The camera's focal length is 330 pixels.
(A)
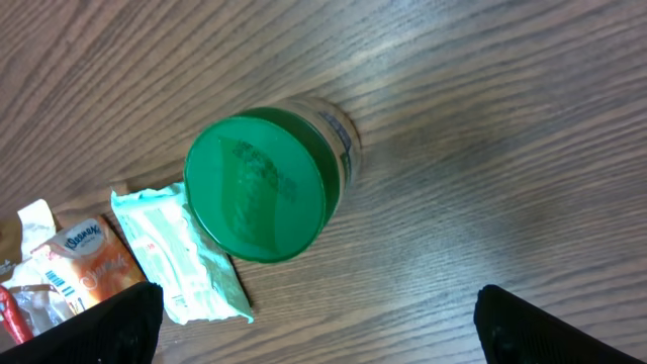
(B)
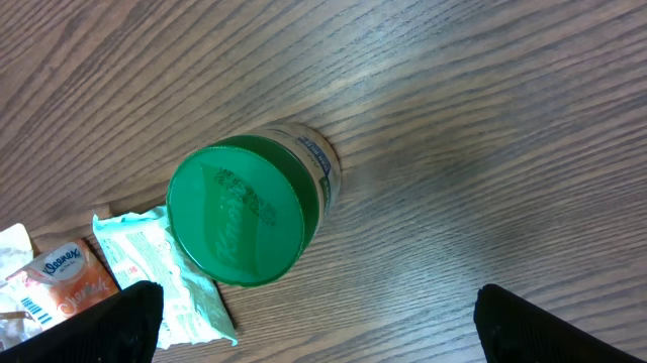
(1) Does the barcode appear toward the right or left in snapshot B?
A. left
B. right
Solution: A.
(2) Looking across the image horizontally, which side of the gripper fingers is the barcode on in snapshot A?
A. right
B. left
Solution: B.
